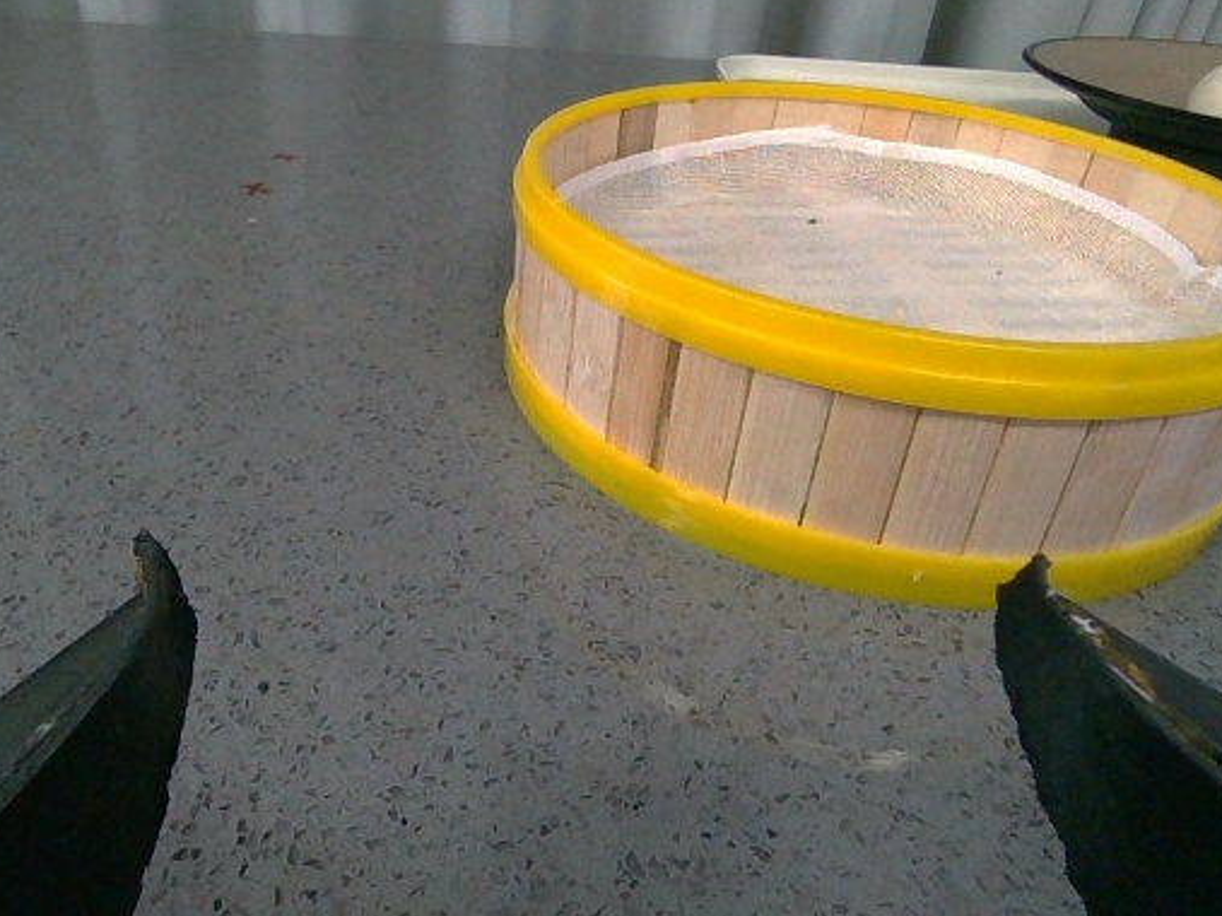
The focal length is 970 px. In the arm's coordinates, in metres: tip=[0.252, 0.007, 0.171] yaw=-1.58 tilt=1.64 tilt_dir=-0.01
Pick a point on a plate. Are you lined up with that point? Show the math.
Plate: pixel (1201, 141)
Where the gripper would land if lowered vertically: below the picture
Error right in the picture ~ 0.262 m
Error up in the picture ~ 0.294 m
Picture right, in the arm's axes = (cos(yaw), sin(yaw)) = (cos(-1.58), sin(-1.58)) = (-0.009, -1.000)
Picture up, in the arm's axes = (-sin(yaw), cos(yaw)) = (1.000, -0.009)
Move = error right * picture right + error up * picture up = 0.262 * (-0.009, -1.000) + 0.294 * (1.000, -0.009) = (0.292, -0.265) m
Target = tip + move = (0.252, 0.007) + (0.292, -0.265) = (0.544, -0.258) m
Length of the move = sqrt(0.292**2 + (-0.265)**2) = 0.394 m
Lined up (within 0.02 m)? 0.394 >= 0.02, so no
